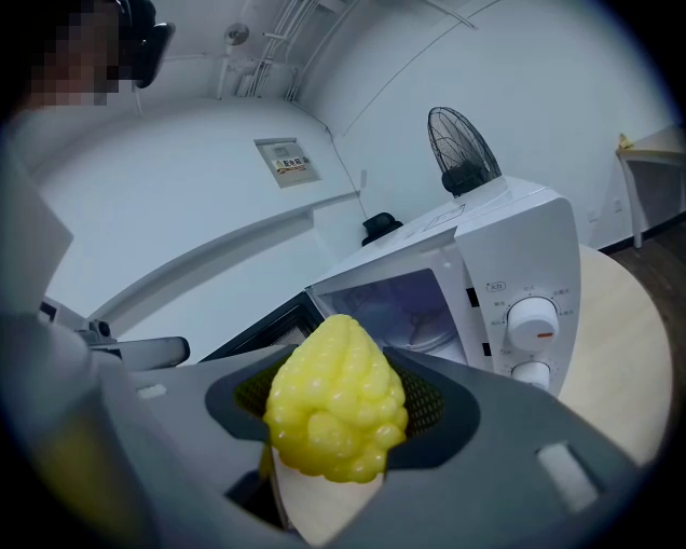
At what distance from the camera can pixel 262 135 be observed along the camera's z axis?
1.101m

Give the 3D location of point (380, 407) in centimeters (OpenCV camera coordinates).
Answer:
(1.9, 6.7, 6.9)

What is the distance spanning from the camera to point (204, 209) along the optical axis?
0.776 m

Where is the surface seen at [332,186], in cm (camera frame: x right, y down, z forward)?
(-9.7, -83.8, 143.0)

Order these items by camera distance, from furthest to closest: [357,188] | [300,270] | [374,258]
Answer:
[357,188], [300,270], [374,258]

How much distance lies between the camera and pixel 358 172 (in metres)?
1.579

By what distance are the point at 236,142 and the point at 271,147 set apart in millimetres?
315

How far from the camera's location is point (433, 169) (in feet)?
3.774

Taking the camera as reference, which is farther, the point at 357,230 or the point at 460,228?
the point at 357,230

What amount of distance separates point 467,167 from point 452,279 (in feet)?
3.142

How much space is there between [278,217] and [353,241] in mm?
687

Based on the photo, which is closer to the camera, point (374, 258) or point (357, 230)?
point (374, 258)

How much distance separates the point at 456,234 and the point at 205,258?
1.214 m

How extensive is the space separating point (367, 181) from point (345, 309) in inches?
62.56

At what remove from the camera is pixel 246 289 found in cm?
97.4

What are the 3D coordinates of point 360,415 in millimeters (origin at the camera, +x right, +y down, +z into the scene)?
(9, 71, 67)

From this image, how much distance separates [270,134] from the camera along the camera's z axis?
45.21 inches

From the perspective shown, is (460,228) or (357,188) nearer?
(460,228)

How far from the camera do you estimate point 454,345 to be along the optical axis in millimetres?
241

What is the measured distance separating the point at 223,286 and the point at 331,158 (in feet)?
5.227

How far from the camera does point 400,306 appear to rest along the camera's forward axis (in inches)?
18.42

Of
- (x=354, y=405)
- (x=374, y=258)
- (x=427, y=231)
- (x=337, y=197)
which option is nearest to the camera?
(x=354, y=405)

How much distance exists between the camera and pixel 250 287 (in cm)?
99.2
